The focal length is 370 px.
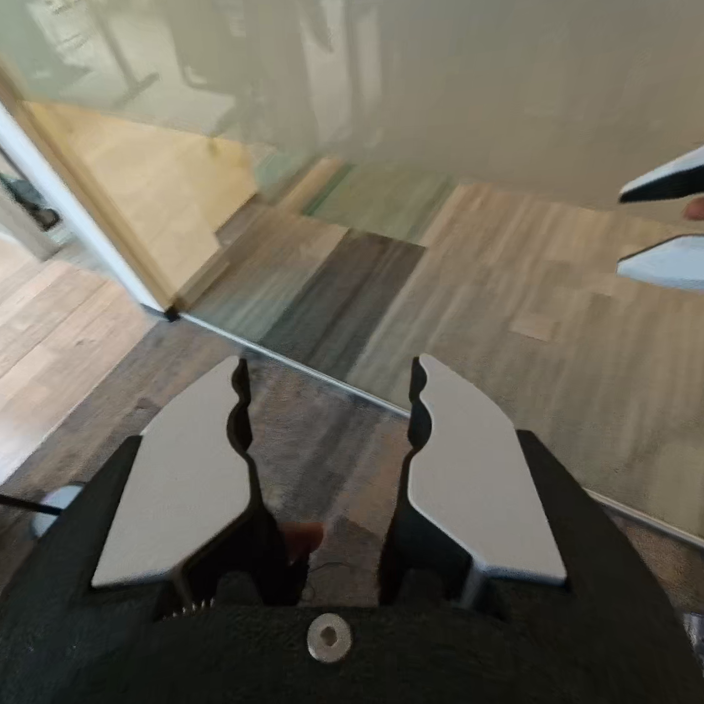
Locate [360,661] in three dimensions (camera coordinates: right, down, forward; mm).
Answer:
(1, 40, 44)

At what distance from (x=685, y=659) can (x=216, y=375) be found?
112 millimetres

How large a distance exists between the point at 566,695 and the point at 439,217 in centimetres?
220.4

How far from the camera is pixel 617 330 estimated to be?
1565 mm

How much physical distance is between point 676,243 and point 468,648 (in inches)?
7.74

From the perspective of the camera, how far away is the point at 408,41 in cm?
53.1

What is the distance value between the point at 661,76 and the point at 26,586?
0.638 metres

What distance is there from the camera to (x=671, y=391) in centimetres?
139.4

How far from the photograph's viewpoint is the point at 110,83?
33.90 inches

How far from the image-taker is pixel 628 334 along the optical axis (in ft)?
5.080

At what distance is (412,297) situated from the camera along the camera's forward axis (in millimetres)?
1762

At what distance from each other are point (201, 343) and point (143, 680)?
1802 millimetres

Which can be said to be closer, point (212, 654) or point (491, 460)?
point (212, 654)

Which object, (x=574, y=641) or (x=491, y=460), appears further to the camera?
(x=491, y=460)

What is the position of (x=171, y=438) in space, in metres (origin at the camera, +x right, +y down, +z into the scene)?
(-0.044, 0.022, 0.086)

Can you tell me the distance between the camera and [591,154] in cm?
52.6

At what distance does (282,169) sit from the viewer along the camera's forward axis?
2.501 m

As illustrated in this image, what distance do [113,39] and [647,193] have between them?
100.2 centimetres

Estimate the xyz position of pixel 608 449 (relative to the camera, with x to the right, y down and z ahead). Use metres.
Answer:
(0.869, 0.344, 1.288)

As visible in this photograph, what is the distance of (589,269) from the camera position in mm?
1767
